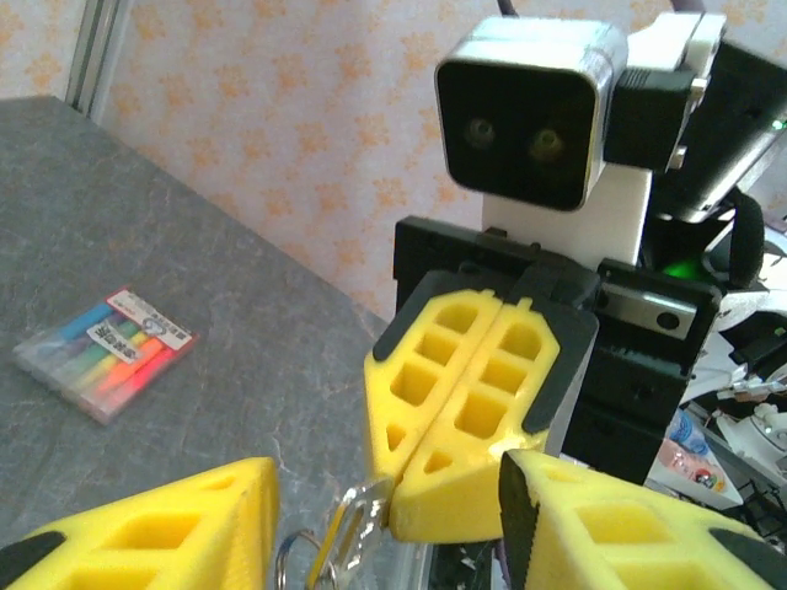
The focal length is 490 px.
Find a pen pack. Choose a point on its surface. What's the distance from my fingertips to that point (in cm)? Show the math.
Where the fingertips would meet: at (393, 475), depth ≈ 9.4 cm
Pen pack: at (105, 352), depth ≈ 43.8 cm
Forward = object depth − fingertip depth = 43.8 − 9.4 = 34.4 cm
Right of the fingertips ≈ -25.9 cm
Down from the fingertips ≈ 1.6 cm
Total distance = √(forward² + right² + down²) = √(34.4² + (-25.9)² + 1.6²) = 43.1 cm
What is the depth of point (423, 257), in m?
0.170
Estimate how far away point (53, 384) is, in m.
0.400
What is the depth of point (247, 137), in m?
0.745
